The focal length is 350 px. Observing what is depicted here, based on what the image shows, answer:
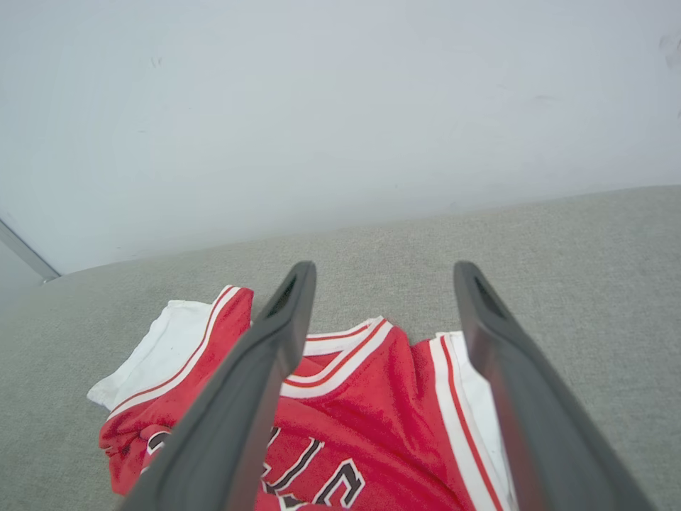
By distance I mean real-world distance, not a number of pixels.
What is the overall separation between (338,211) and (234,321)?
363mm

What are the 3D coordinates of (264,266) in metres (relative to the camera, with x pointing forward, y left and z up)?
(0.450, 0.094, -0.013)

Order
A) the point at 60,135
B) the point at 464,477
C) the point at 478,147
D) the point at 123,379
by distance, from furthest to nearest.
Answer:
1. the point at 60,135
2. the point at 478,147
3. the point at 123,379
4. the point at 464,477

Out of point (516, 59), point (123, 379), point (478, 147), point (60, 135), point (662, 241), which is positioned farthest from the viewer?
point (60, 135)

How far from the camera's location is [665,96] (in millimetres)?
410

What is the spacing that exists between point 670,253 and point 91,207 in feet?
3.212

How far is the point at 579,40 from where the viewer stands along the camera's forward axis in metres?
0.401

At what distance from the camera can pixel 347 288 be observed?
35.9 cm

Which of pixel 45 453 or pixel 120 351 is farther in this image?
pixel 120 351

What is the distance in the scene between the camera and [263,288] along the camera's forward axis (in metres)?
0.405

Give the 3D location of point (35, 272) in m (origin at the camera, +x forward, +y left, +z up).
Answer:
(0.956, 0.791, -0.043)

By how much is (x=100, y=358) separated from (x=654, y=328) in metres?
0.526

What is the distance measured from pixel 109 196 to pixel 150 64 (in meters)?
0.319

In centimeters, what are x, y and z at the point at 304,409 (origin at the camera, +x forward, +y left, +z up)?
(24.6, 2.5, -10.7)

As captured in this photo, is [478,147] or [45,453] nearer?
[45,453]

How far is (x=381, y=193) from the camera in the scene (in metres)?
0.603

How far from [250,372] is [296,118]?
54.3 cm

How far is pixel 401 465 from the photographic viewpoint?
0.201 m

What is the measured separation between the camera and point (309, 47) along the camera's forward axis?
0.488 m

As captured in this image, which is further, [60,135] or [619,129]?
[60,135]

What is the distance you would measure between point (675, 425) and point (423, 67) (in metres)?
0.474

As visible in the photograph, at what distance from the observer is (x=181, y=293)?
1.504ft

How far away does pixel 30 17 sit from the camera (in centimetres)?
55.4
